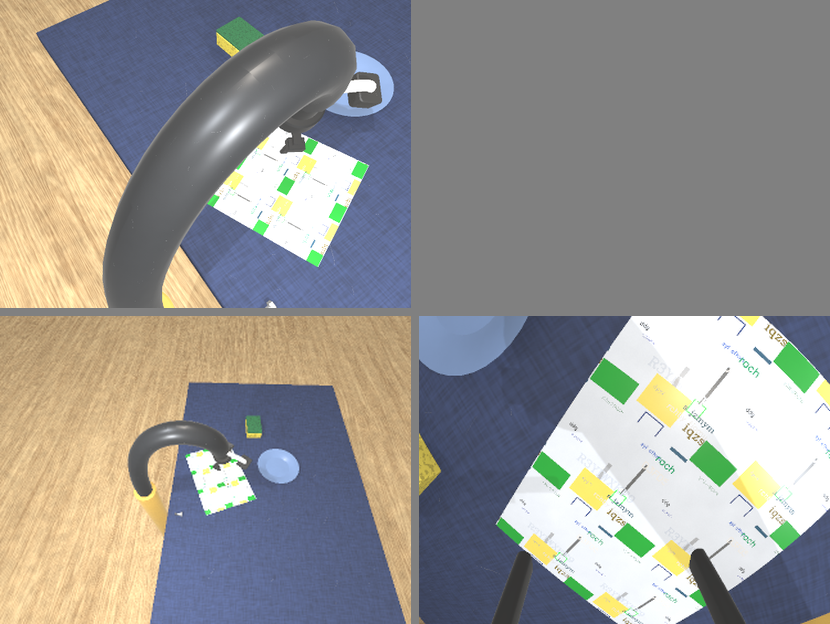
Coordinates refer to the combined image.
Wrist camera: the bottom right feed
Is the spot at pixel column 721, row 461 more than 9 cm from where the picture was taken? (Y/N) Y
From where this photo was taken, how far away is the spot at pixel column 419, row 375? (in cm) approximately 24.2 cm
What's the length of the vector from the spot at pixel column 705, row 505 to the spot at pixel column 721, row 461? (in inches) approximately 1.5 in
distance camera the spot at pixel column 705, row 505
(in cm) approximately 22.0 cm
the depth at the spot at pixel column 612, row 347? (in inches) approximately 7.7 in
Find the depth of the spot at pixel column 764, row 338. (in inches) approximately 6.7 in
